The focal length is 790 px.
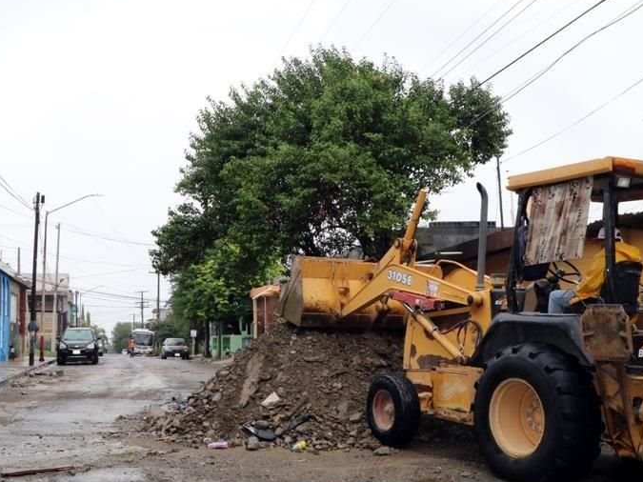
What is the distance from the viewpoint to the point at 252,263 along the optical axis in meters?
23.3

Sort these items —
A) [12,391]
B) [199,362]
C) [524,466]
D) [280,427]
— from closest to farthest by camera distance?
[524,466]
[280,427]
[12,391]
[199,362]

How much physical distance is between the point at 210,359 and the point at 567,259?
44500 millimetres

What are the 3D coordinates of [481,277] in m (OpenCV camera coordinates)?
(1.85, 0.42, 9.24)

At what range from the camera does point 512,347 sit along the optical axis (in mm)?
7752

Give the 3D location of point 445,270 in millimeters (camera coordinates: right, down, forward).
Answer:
(1635, 382, 10514)

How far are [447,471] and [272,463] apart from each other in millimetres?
1927

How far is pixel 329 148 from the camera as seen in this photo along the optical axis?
17.7m

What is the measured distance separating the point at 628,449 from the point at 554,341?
3.58 feet

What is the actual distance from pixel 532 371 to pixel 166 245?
20.6m

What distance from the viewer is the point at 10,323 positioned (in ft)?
149

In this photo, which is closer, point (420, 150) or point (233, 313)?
point (420, 150)

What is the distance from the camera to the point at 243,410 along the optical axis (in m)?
10.8

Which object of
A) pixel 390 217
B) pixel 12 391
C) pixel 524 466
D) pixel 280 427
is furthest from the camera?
pixel 12 391

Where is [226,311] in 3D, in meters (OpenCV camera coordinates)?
(-5.92, 4.34, 48.64)

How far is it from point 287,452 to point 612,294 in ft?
14.2

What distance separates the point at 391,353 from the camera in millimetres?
11319

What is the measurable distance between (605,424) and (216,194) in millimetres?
18182

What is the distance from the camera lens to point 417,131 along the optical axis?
18.5 metres

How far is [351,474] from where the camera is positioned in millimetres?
8216

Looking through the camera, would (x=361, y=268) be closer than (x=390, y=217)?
Yes

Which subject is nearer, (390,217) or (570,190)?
(570,190)

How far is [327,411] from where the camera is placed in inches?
407
